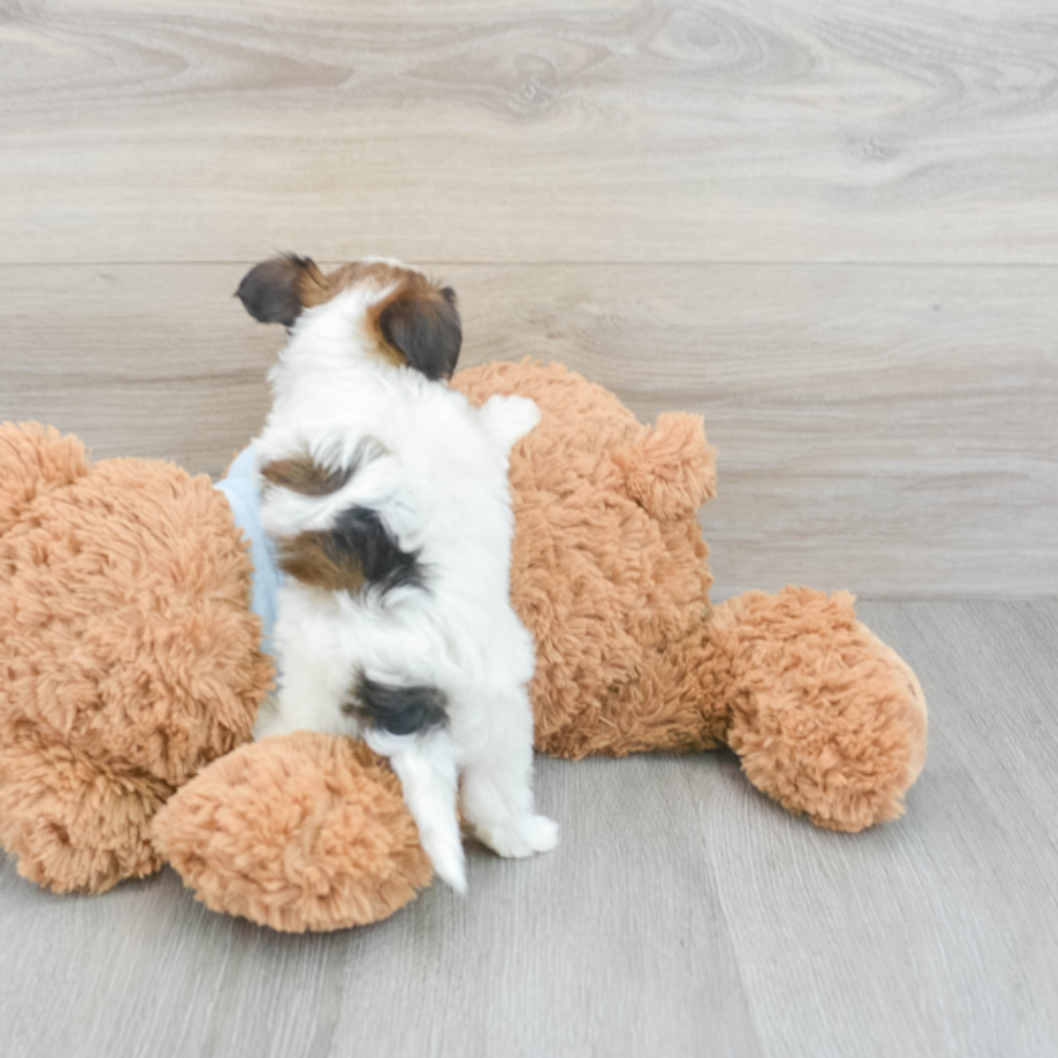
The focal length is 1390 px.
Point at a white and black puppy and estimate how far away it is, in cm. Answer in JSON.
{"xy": [398, 551], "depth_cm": 57.9}
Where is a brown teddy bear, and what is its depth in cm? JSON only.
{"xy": [319, 814], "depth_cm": 56.7}
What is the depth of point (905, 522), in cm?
84.9
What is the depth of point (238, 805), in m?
0.564
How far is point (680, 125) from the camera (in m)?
0.747
